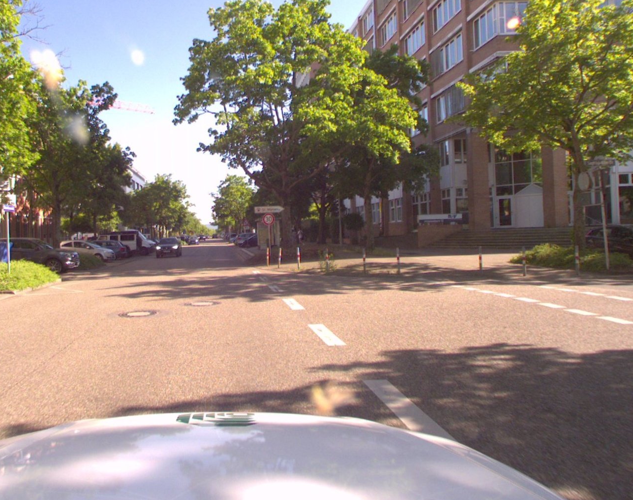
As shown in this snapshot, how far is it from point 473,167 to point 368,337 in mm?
28651

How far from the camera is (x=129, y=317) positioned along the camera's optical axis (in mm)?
8299

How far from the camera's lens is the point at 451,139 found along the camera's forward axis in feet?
122

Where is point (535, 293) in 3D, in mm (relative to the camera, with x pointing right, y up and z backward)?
(4431, -884, -11576)

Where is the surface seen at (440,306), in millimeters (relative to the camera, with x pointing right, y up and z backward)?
(2153, -1014, -9752)

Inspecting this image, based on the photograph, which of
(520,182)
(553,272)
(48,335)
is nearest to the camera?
(48,335)

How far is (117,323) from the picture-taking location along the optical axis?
7.78 meters

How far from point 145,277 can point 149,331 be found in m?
10.5

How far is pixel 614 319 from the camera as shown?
854 centimetres

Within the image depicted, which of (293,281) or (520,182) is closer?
(293,281)

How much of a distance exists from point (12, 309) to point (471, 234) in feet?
87.9

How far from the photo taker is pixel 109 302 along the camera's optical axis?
10530 mm

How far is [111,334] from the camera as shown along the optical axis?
22.6ft

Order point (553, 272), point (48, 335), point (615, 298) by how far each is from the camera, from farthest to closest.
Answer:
point (553, 272) > point (615, 298) > point (48, 335)

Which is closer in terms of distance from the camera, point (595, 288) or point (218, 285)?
point (595, 288)

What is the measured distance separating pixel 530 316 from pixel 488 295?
2.54m

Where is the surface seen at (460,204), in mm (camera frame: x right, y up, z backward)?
(9674, 3235, -37321)

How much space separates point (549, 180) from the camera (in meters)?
31.6

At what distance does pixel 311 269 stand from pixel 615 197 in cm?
2195

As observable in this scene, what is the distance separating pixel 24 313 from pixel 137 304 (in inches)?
92.8

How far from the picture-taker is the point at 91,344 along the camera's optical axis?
6.22 m

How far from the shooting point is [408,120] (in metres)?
22.3

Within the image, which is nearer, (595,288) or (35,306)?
(35,306)
